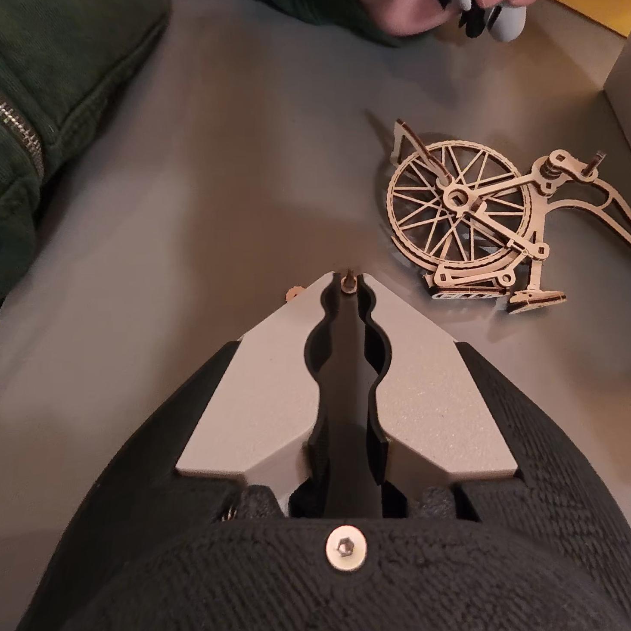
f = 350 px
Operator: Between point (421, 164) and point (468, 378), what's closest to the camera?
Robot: Point (468, 378).
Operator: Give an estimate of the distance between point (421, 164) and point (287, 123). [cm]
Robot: That's roughly 8.3 cm.
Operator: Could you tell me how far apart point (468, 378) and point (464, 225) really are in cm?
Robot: Somewhere around 9.8 cm.
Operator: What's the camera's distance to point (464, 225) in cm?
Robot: Somewhere near 15.4 cm.
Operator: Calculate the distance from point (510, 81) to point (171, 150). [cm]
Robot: Around 19.9 cm, point to point.
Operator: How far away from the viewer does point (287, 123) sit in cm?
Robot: Maybe 19.7 cm.
